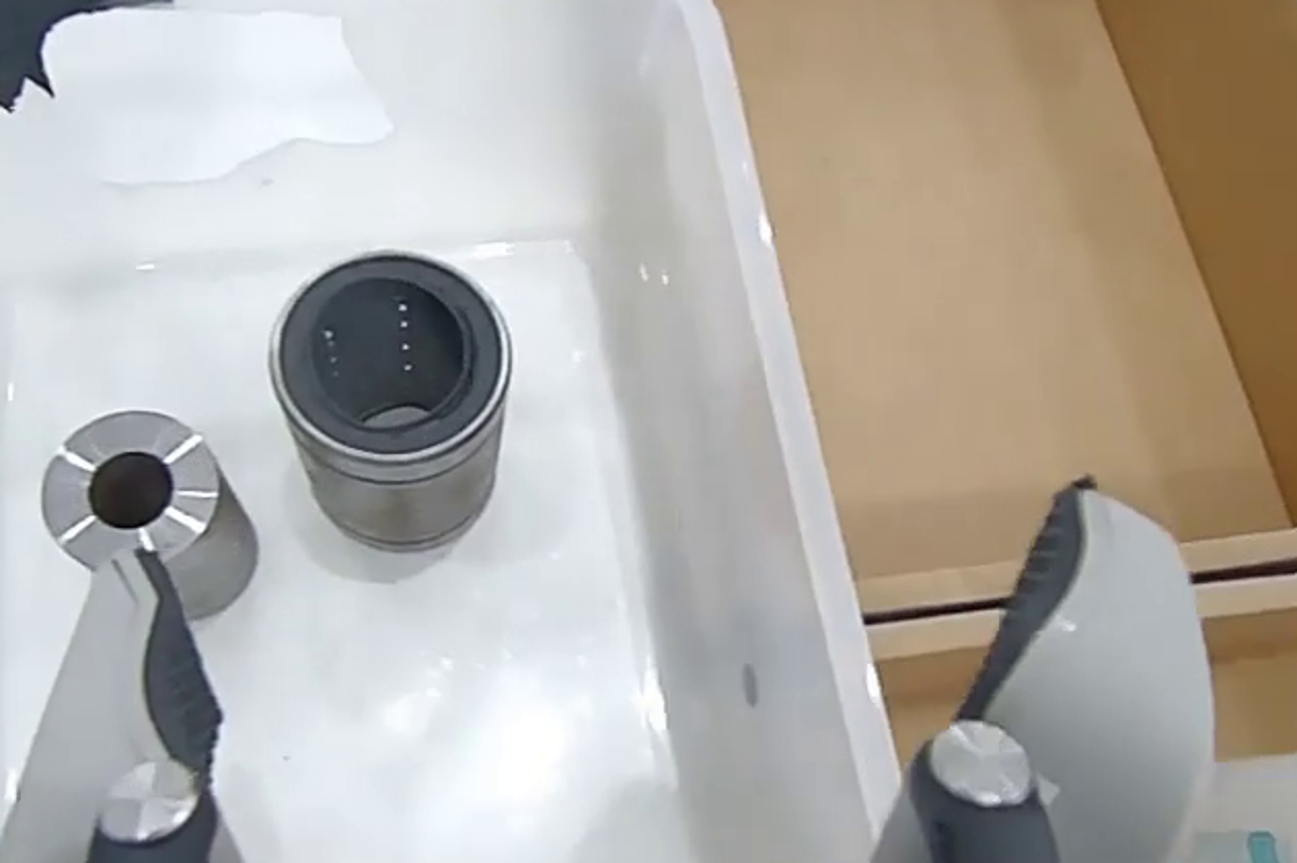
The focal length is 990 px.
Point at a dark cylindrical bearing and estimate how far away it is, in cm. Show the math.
Position in the image: (385, 358)
Edges: (391, 253), (391, 547)
Size in the image = 547 - 253 = 294 px
True size ~ 7.3 cm
Depth = focal length * true size / size in the image = 990 * 7.3 / 294 = 24.6 cm
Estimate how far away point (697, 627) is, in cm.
25.5
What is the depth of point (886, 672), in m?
0.218
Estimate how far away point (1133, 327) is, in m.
0.320
